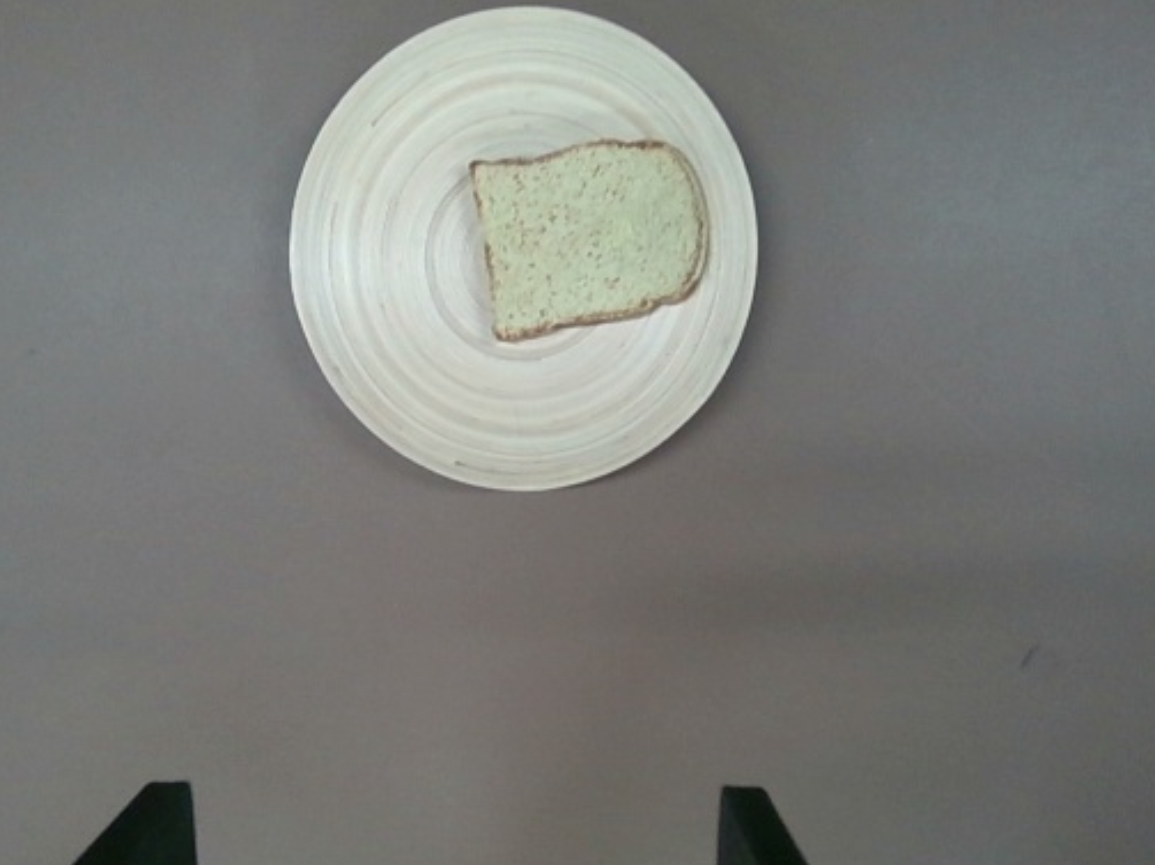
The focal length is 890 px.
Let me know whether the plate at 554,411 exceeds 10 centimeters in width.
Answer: yep
